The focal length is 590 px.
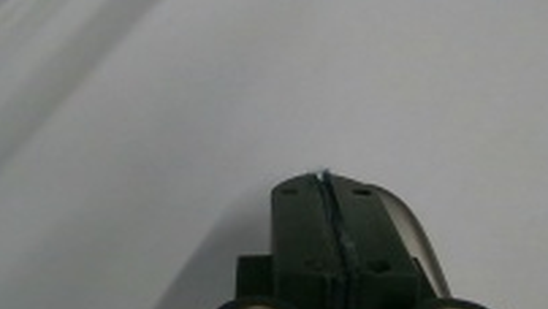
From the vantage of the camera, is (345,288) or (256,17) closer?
(345,288)

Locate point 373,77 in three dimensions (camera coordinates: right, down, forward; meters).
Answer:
(0.022, -0.017, 0.134)

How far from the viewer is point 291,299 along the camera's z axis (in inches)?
2.93

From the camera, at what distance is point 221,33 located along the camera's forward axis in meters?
0.135

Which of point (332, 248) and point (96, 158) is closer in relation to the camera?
point (332, 248)

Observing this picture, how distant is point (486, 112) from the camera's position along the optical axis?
0.434 feet

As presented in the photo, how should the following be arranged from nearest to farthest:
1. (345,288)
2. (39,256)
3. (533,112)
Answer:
1. (345,288)
2. (39,256)
3. (533,112)

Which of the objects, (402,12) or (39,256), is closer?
(39,256)

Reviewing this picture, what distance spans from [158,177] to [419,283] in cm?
6.1

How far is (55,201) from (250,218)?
38 mm

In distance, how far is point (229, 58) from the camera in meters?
0.132

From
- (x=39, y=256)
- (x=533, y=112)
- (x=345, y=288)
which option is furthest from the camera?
(x=533, y=112)

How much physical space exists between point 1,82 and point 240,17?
0.177ft

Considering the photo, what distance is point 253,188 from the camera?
118 mm

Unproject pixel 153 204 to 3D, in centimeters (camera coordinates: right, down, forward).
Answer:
(-2.4, 1.0, 11.5)

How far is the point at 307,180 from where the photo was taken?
101 millimetres

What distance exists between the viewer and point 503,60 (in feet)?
0.458

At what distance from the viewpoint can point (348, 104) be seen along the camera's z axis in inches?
5.11

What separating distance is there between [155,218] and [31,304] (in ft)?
0.089

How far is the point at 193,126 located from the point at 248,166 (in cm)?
1.5

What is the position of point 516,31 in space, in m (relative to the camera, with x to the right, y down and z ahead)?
(0.059, -0.030, 0.144)

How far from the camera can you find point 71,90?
0.409 feet
